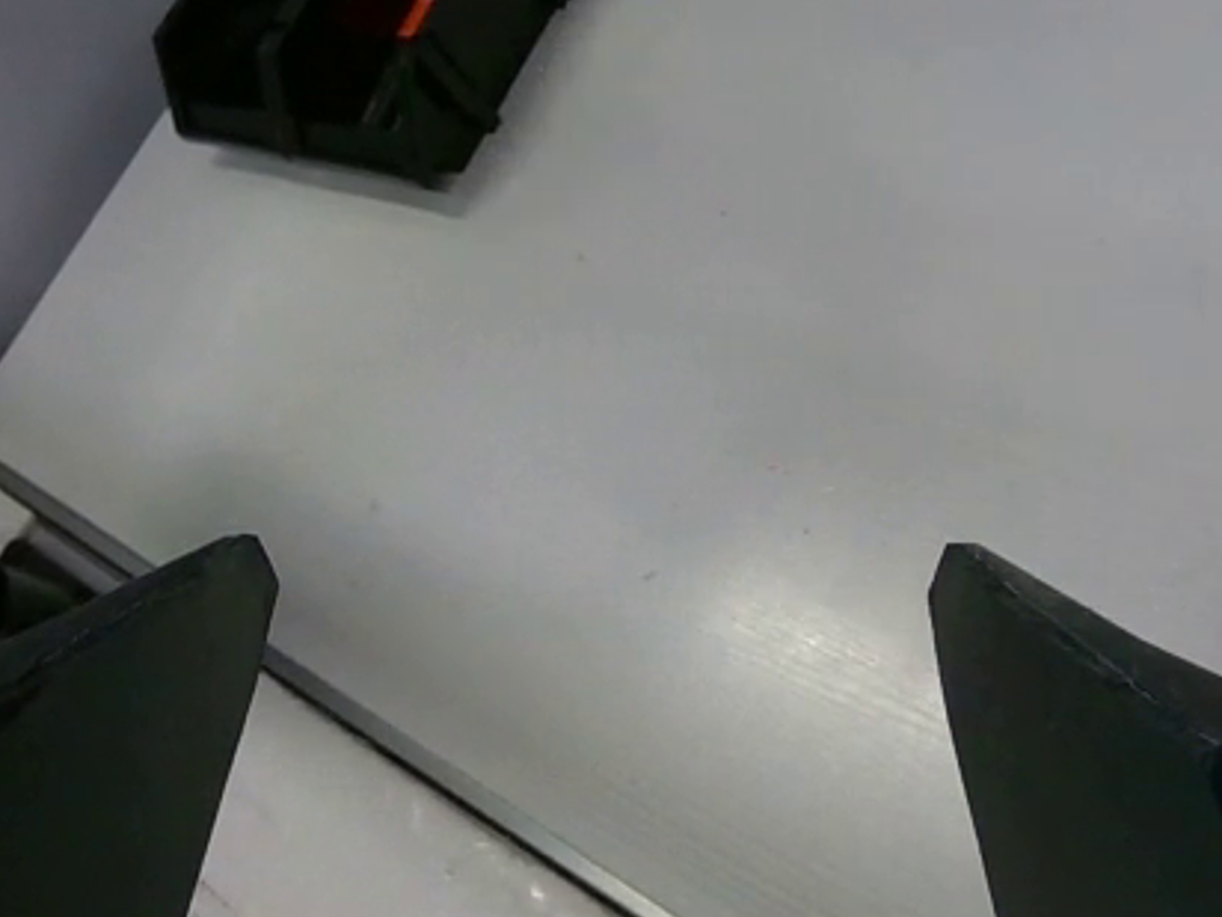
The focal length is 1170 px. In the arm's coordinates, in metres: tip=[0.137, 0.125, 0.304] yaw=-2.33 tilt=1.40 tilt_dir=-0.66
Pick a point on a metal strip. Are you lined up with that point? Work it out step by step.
Metal strip: at (556, 829)
Spot straight below the gripper: (1046, 864)
Gap right in the image ≈ -0.185 m
Gap up in the image ≈ 0.024 m
Image right, in the arm's axes = (cos(yaw), sin(yaw)) = (cos(-2.33), sin(-2.33)) = (-0.688, -0.725)
Image up, in the arm's axes = (-sin(yaw), cos(yaw)) = (0.725, -0.688)
Move = gap right · image right + gap up · image up = -0.185 · (-0.688, -0.725) + 0.024 · (0.725, -0.688) = (0.145, 0.118) m
New position = tip + move = (0.137, 0.125) + (0.145, 0.118) = (0.282, 0.243) m
Distance to move = √(0.145² + 0.118²) = 0.187 m
Lined up (within 0.02 m)? 0.187 ≥ 0.02, so no
